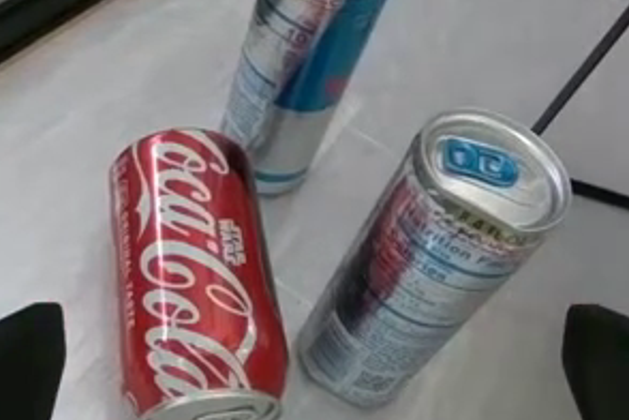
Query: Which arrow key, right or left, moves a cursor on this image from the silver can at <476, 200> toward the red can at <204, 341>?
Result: left
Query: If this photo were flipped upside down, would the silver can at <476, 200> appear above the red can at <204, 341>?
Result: no
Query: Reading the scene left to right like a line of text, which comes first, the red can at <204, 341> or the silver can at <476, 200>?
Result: the red can
